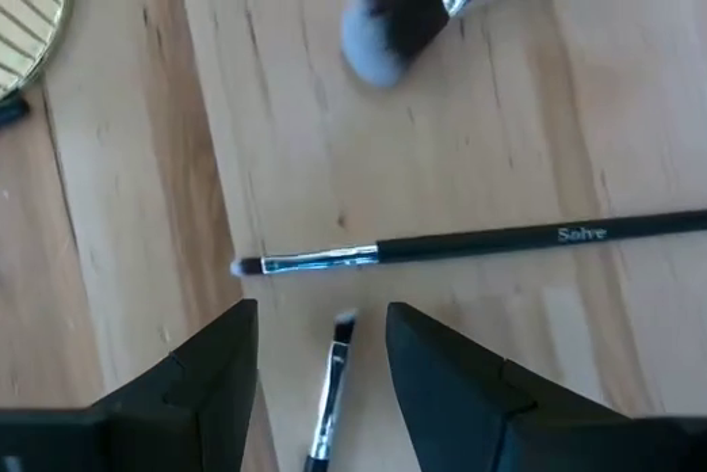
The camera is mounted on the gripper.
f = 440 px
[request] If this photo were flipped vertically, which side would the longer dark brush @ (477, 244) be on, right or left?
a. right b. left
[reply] a. right
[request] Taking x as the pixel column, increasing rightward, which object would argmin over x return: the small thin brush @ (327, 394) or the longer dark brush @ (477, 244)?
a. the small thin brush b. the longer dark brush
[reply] a. the small thin brush
